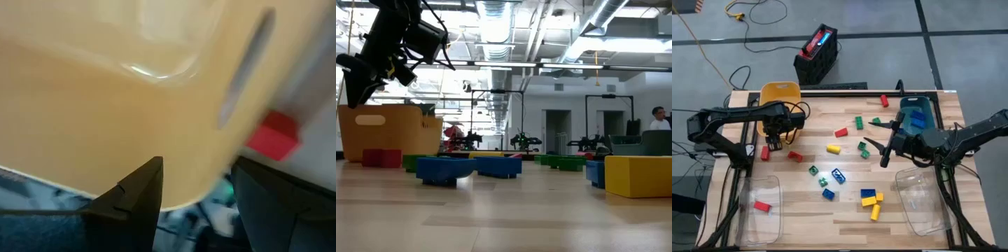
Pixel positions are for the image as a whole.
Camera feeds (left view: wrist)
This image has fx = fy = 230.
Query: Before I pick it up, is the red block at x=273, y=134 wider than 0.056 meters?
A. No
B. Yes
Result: A
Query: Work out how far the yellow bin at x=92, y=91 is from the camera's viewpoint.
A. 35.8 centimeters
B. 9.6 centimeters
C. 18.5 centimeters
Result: C
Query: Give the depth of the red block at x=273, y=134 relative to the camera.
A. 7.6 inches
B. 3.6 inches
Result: A
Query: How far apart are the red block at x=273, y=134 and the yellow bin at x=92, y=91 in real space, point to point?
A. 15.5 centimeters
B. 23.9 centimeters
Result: A
